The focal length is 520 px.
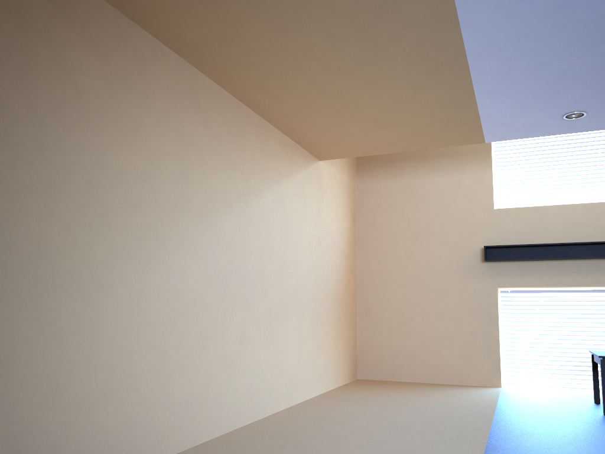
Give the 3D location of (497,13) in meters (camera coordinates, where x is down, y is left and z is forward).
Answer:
(-1.52, -1.30, 3.49)

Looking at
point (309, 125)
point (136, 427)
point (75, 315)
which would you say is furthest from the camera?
point (309, 125)

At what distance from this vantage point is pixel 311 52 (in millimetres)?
4048

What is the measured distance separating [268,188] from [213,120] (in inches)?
45.3

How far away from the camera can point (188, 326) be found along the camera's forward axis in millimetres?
4074

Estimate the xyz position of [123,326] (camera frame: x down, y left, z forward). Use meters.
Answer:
(0.56, 1.17, 3.41)

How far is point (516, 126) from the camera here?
5.64 m

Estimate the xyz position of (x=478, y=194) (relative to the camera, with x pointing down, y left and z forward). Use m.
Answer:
(-0.69, -2.61, 7.76)

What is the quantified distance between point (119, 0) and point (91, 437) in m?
2.73

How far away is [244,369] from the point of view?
487cm

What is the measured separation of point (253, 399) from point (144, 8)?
345 cm

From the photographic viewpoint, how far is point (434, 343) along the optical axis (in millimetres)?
7741

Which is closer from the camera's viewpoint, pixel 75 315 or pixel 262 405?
pixel 75 315

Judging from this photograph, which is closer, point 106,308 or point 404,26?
point 106,308

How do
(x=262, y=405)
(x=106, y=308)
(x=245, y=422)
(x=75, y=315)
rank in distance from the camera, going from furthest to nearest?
(x=262, y=405), (x=245, y=422), (x=106, y=308), (x=75, y=315)

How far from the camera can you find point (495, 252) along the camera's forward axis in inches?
297

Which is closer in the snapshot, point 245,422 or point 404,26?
point 404,26

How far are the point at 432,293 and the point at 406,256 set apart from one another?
0.69 metres

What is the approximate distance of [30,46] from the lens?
9.33 ft

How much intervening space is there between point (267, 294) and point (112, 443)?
2.37m

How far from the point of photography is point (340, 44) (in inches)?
154

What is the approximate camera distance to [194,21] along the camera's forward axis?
142 inches

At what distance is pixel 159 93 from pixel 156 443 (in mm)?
2519
